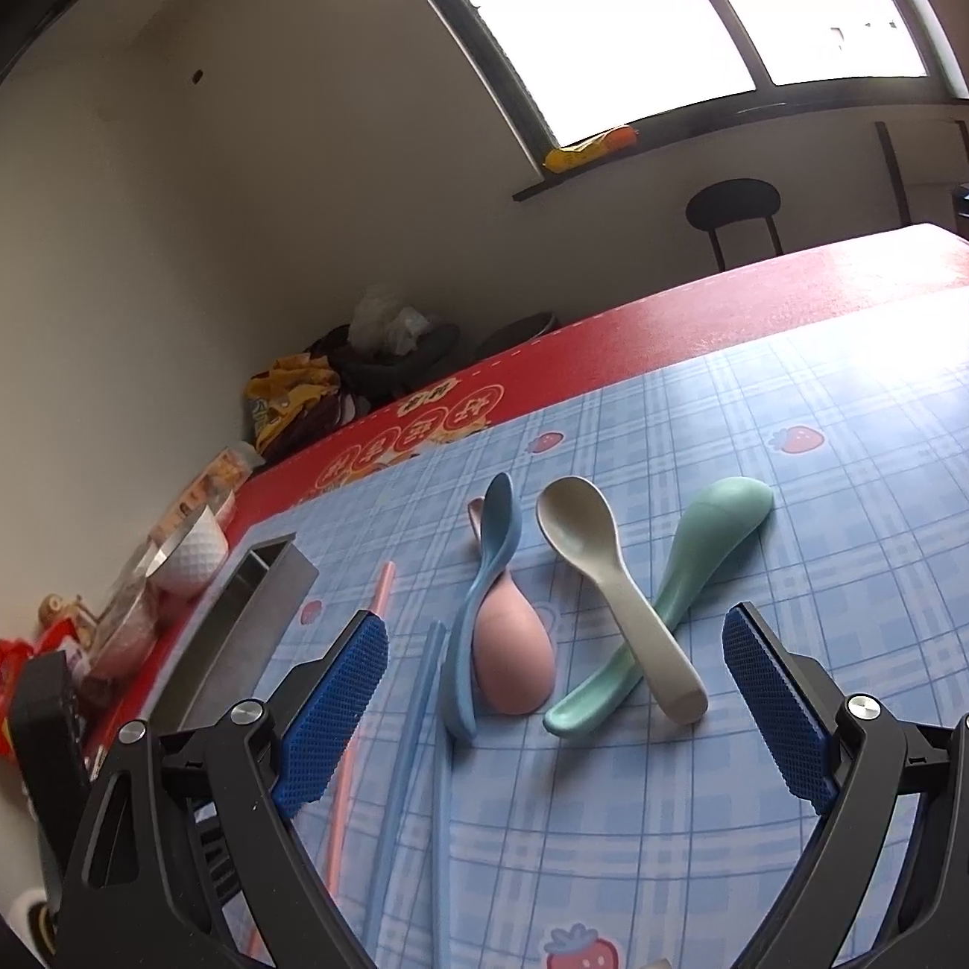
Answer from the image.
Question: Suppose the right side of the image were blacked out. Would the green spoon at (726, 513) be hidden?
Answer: Yes.

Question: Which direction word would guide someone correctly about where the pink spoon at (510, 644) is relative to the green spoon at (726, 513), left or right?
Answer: Left.

